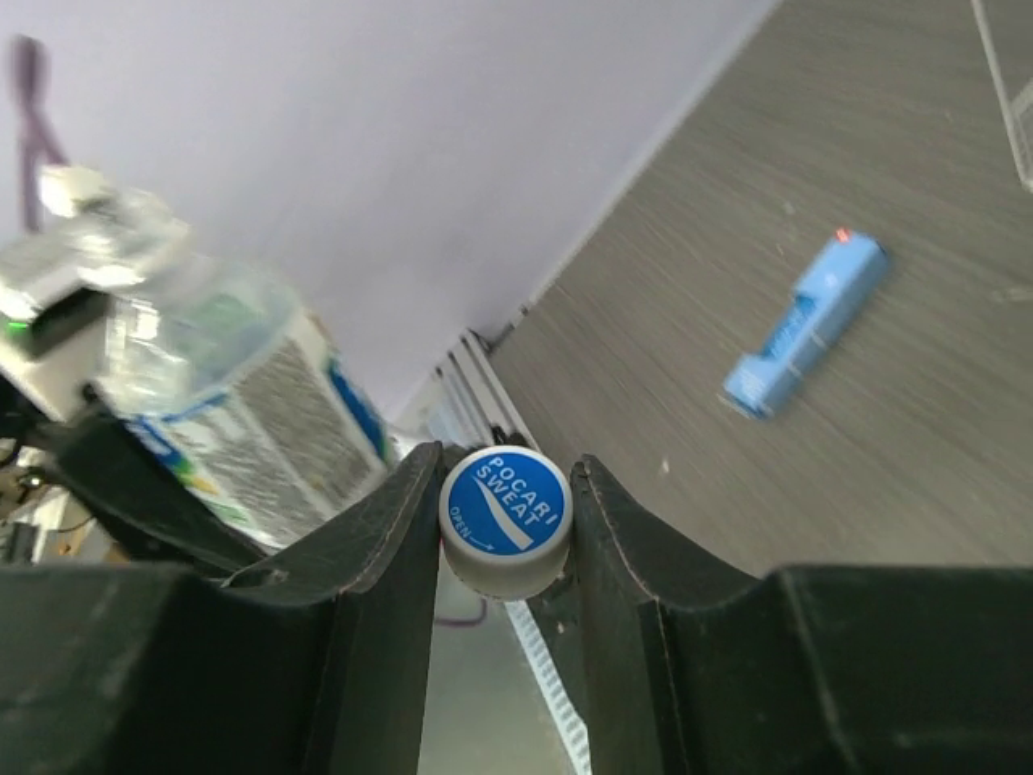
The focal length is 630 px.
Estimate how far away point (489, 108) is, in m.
0.728
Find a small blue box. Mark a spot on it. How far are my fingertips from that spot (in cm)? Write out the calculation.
Where the fingertips would meet: pixel (507, 463), depth ≈ 14.9 cm
Small blue box: pixel (830, 291), depth ≈ 49.8 cm
Forward = object depth - fingertip depth = 49.8 - 14.9 = 34.9 cm
Right of the fingertips ≈ 25.0 cm
Down from the fingertips ≈ -9.3 cm
Total distance = √(forward² + right² + down²) = √(34.9² + 25.0² + (-9.3)²) = 43.9 cm
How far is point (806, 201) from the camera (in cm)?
58.3
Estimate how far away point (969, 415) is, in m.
0.428
